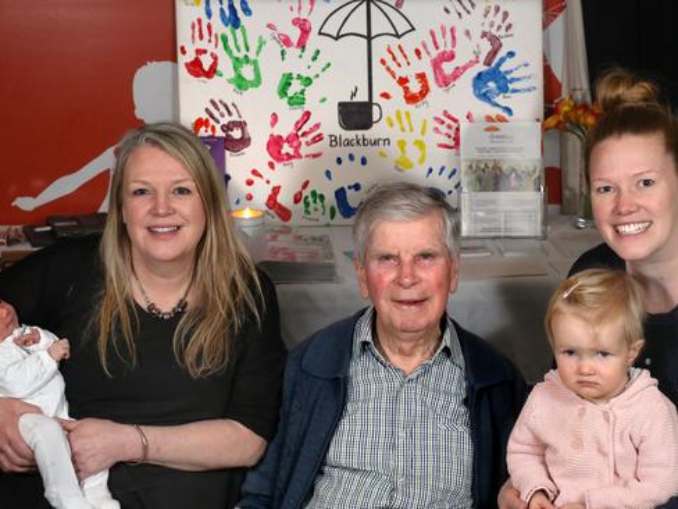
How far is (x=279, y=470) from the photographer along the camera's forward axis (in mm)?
2123

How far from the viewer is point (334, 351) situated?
210 centimetres

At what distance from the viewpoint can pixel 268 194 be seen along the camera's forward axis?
3220 millimetres

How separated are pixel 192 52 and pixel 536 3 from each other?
1038 millimetres

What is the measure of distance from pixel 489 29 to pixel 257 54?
0.70m

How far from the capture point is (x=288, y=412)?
2.15 m

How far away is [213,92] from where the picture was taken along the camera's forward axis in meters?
3.18

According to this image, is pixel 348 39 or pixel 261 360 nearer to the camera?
pixel 261 360

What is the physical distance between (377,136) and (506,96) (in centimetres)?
41

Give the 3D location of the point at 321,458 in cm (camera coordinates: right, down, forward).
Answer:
(-3, 39, 203)

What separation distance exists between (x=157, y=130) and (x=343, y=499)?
818 millimetres

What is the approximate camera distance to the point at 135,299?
219 centimetres

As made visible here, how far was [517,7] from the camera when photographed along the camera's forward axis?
3193 mm

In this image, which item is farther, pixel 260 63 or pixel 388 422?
pixel 260 63

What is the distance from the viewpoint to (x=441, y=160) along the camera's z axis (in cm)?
323

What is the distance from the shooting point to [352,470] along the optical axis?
203cm

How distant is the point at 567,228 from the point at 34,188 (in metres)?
1.62

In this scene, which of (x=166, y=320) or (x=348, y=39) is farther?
(x=348, y=39)

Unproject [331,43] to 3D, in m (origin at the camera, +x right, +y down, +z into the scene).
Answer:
(-0.02, -0.63, 3.18)

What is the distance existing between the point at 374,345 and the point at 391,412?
0.45 ft

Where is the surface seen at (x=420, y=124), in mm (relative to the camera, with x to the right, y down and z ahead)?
(244, -391, 3216)
